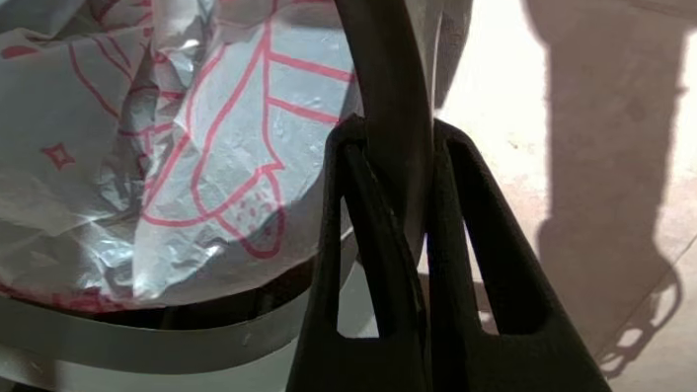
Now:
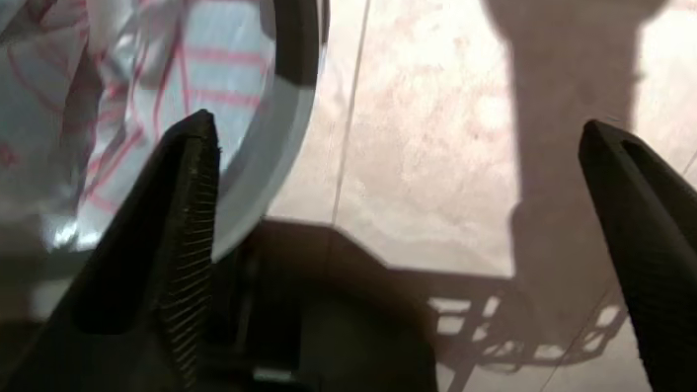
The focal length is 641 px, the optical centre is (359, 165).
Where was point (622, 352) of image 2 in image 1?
[640, 374]
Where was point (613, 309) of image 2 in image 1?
[636, 332]
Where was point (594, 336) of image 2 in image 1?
[614, 357]
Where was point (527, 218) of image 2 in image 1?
[555, 234]
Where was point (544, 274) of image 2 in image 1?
[570, 291]
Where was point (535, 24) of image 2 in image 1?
[592, 34]
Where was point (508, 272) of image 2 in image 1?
hidden
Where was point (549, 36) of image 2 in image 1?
[605, 48]
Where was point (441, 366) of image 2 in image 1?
hidden
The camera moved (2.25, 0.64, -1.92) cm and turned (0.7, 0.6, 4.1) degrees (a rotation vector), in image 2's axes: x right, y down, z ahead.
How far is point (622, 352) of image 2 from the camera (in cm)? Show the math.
Match in image 1: (640, 374)
Lens distortion: small
Without the rotation = (640, 374) rotated by (-0.7, -0.6, -4.1) degrees = (648, 361)
Disparity in x = 648 − 622 = 26 px
Pixels from centre = 648 − 359 = 289 px
Depth = (focal length × move right − pixels from centre × move ahead) ÷ disparity = (641 × 2.25 − 289 × (-1.92)) ÷ 26 = (1442.25 − (-554.88)) ÷ 26 = 1997.13 ÷ 26 = 76.8 cm
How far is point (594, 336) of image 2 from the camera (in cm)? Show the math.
Match in image 1: (614, 357)
Lens distortion: small
Without the rotation = (614, 357) rotated by (-0.7, -0.6, -4.1) degrees = (620, 346)
Disparity in x = 620 − 594 = 26 px
Pixels from centre = 620 − 359 = 261 px
Depth = (focal length × move right − pixels from centre × move ahead) ÷ disparity = (641 × 2.25 − 261 × (-1.92)) ÷ 26 = (1442.25 − (-501.12)) ÷ 26 = 1943.37 ÷ 26 = 74.7 cm
